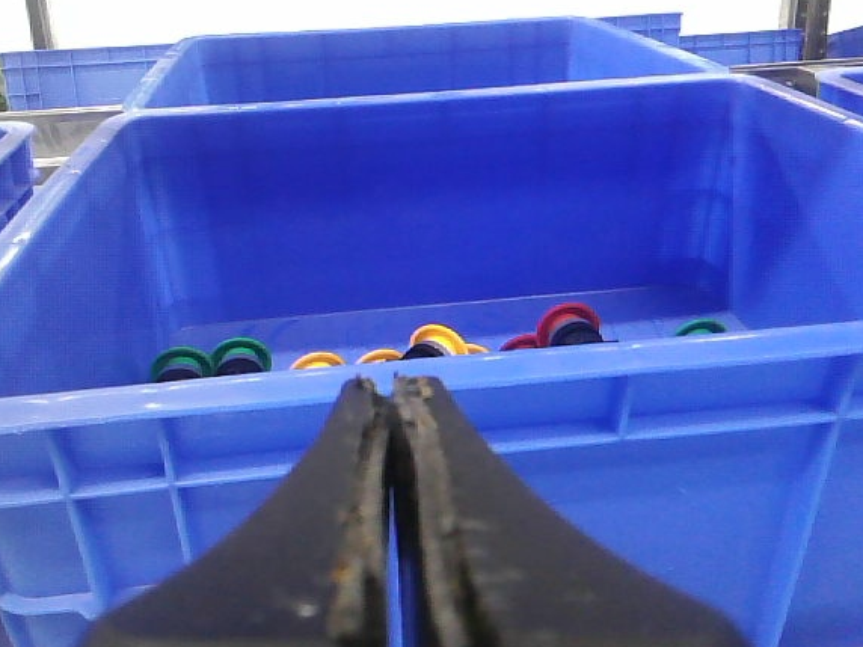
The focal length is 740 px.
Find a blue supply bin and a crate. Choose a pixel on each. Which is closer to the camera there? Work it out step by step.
Blue supply bin: at (320, 225), depth ≈ 51.7 cm
Crate: at (328, 64), depth ≈ 80.0 cm
Depths: 51.7 < 80.0
Closer: blue supply bin
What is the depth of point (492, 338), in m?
0.51
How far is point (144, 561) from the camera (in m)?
0.23
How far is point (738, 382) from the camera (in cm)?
21.9
